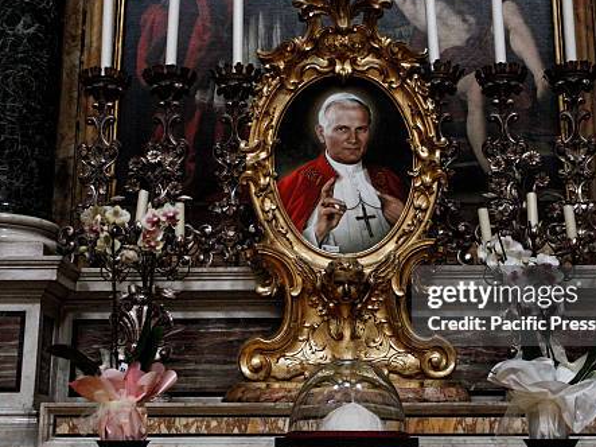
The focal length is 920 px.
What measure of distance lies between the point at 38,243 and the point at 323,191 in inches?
55.6

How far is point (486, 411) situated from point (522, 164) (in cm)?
129

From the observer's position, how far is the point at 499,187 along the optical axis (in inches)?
174

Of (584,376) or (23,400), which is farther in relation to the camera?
(23,400)

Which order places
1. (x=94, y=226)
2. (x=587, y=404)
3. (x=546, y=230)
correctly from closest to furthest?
1. (x=587, y=404)
2. (x=94, y=226)
3. (x=546, y=230)

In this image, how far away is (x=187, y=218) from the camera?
16.9ft

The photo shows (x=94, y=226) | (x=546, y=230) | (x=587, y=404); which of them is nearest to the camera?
(x=587, y=404)

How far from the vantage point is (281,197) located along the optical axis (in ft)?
15.2

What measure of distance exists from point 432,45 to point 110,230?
1.79 meters

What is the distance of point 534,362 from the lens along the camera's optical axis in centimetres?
299

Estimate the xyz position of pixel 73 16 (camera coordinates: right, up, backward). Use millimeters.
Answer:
(-1364, 1255, -5665)

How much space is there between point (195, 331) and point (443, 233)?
4.39ft

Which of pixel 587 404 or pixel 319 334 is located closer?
pixel 587 404

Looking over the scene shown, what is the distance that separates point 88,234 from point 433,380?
1.70 metres

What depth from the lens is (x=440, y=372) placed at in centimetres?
431

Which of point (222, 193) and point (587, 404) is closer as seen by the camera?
point (587, 404)

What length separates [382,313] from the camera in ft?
14.7

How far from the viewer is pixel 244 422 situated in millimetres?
4019

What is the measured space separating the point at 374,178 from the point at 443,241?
491mm

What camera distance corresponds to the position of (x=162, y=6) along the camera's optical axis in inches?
221

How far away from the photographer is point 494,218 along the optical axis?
178 inches

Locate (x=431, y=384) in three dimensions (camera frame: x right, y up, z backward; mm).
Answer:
(615, -742, -4247)

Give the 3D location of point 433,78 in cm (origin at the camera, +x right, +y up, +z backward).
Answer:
(65, 70, -442)
